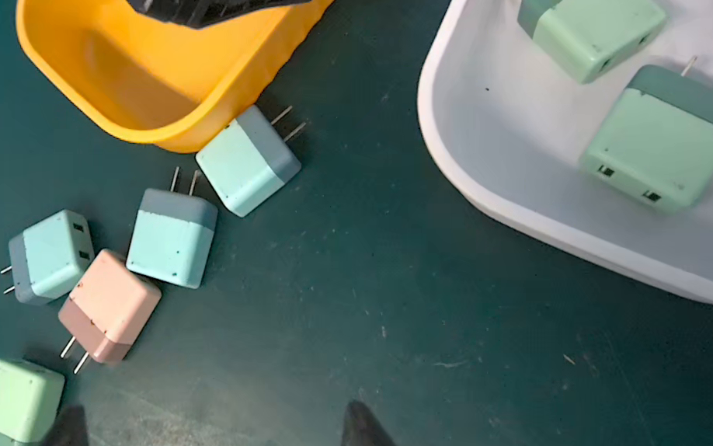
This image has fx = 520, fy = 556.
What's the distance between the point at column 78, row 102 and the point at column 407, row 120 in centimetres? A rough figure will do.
19
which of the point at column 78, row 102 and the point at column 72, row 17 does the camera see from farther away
point at column 72, row 17
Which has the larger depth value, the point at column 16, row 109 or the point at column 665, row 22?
point at column 16, row 109
